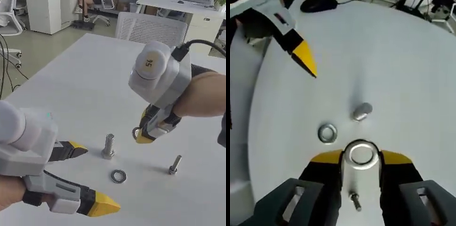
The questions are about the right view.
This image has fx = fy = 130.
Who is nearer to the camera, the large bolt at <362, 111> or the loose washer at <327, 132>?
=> The large bolt is closest.
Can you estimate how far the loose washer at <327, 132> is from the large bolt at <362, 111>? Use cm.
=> I'd say 8.7 centimetres.
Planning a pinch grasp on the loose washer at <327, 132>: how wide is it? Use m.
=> Just about 0.034 metres.
